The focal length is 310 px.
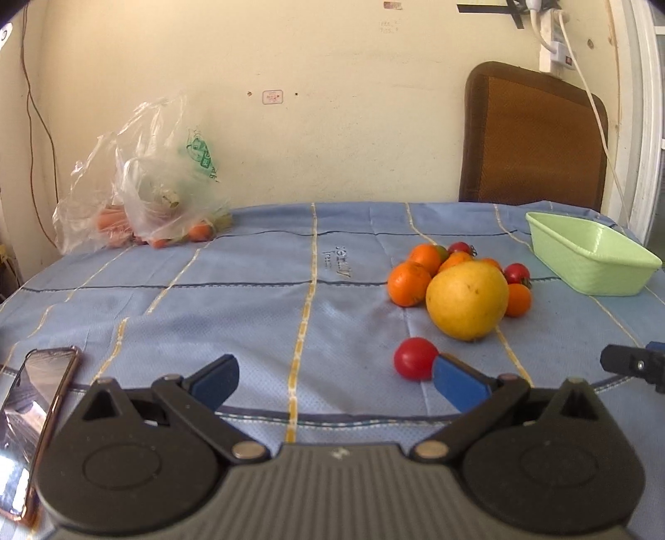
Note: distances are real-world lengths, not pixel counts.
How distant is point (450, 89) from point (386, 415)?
503mm

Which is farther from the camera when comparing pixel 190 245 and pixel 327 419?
pixel 190 245

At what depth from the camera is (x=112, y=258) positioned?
14.88 inches

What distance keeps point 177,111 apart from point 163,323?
370 mm

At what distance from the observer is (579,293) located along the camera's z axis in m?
0.27

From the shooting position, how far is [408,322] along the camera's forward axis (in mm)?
244

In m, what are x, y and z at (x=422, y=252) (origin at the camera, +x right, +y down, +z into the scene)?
(0.079, -0.032, 0.290)

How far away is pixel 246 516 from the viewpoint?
39 millimetres

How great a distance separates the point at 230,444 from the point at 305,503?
0.99 inches

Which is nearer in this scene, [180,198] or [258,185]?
[180,198]

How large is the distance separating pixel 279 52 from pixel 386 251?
36.8 cm

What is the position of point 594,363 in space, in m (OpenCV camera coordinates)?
(0.205, 0.062, 0.181)

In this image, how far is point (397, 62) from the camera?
401 mm

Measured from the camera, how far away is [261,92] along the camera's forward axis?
419 millimetres

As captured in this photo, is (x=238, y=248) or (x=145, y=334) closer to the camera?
(x=145, y=334)

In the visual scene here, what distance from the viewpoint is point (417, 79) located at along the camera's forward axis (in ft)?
1.36

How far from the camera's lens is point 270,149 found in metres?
0.47

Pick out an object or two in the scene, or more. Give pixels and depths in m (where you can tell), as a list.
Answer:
- plastic bag (145, 187): 0.347 m
- phone (37, 399)
- blue cloth (257, 299): 0.272 m
- lone red tomato (414, 358): 0.180 m
- big yellow citrus (467, 300): 0.192 m
